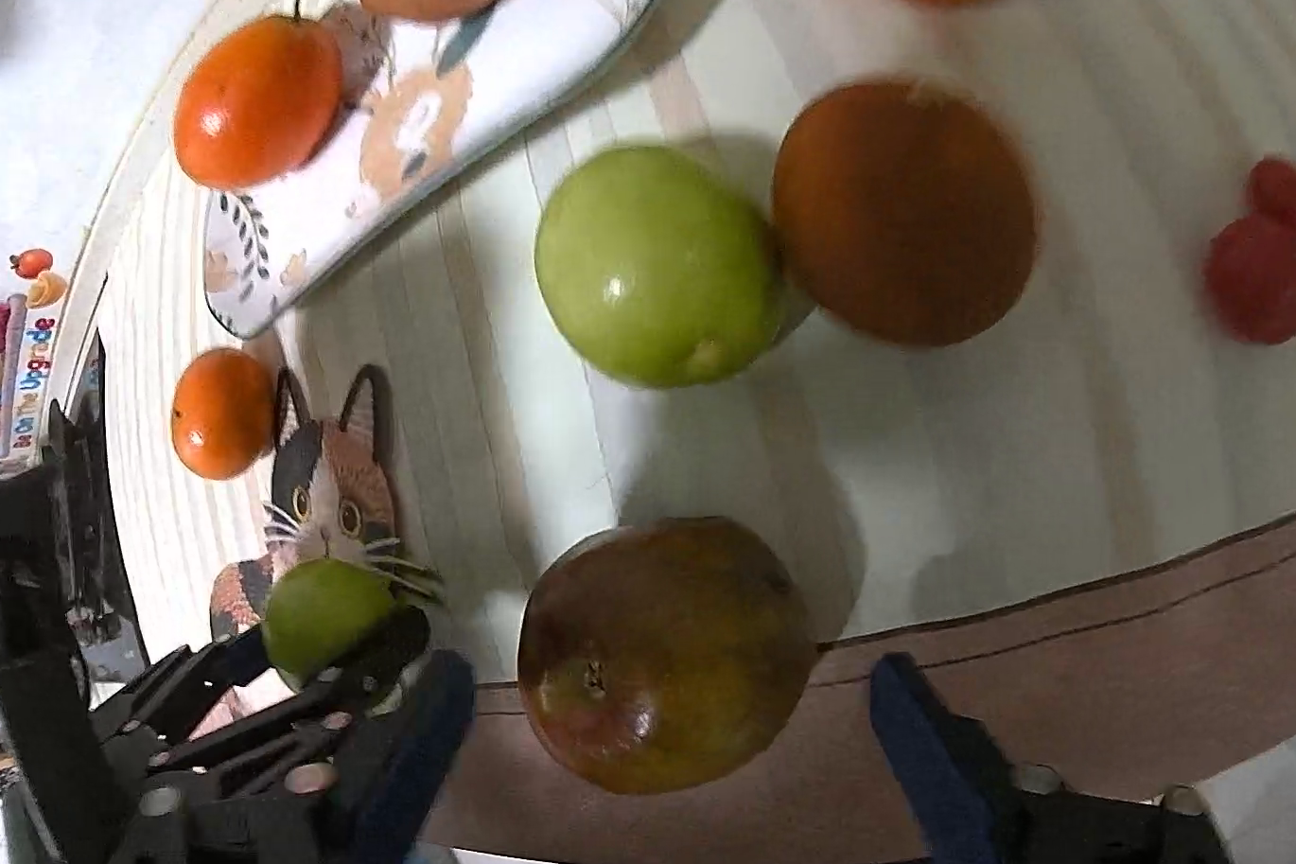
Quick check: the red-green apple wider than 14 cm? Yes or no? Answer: no
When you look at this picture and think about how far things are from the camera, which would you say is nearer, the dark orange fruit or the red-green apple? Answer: the dark orange fruit
